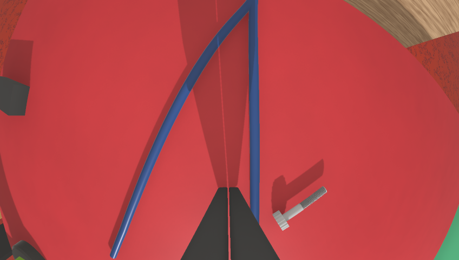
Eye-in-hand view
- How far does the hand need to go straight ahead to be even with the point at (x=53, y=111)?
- 1.1 centimeters
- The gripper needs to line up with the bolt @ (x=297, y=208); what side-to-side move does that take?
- Right 4.8 centimeters
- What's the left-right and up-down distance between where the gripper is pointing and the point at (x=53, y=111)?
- Left 14.4 centimeters / up 5.6 centimeters
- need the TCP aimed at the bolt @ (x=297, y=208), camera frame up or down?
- Down
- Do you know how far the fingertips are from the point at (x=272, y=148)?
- 4.1 centimeters
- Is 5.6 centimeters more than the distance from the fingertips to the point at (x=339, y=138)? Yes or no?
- No
